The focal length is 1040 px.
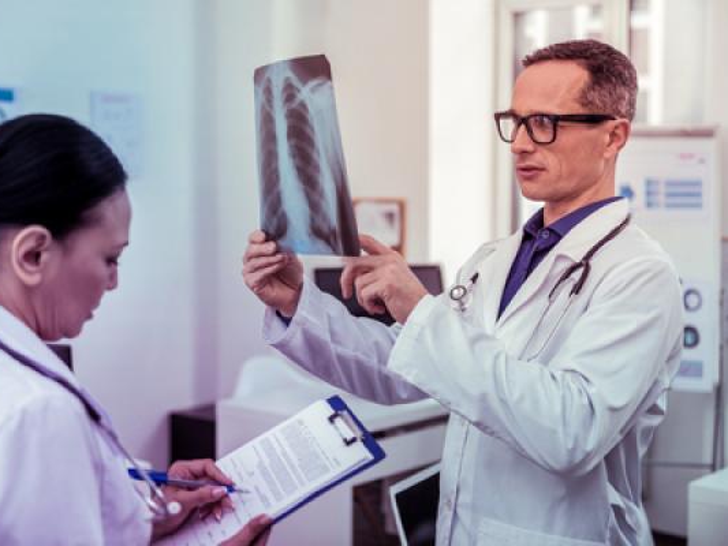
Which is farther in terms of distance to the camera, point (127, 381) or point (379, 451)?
point (127, 381)

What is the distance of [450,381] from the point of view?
145 centimetres

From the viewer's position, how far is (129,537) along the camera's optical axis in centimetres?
111

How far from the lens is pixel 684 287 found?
159 inches

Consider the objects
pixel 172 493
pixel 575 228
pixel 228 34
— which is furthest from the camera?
pixel 228 34

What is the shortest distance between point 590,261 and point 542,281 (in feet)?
0.27

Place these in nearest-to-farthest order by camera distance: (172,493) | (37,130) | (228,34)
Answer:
(37,130) → (172,493) → (228,34)

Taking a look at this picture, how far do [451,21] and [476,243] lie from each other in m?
1.11

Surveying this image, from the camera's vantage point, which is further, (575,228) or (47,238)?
(575,228)

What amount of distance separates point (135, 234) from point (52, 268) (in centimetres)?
303

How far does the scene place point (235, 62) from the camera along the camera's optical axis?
177 inches

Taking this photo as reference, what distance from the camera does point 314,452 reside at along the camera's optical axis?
4.83ft

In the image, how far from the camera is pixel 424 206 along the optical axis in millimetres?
4955

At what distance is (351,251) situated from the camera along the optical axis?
150 centimetres

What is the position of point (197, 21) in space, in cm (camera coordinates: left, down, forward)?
(69, -105, 433)

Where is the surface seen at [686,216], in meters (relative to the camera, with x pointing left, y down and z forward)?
(-1.24, -0.22, 4.04)

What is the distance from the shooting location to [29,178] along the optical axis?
1.07 metres

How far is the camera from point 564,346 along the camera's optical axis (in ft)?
5.02

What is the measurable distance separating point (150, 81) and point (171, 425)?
1.40 metres

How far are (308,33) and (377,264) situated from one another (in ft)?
11.3

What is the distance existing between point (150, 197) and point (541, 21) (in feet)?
7.00

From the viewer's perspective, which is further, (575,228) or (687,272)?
(687,272)

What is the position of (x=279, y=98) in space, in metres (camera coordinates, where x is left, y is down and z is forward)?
(0.12, -0.25, 1.52)
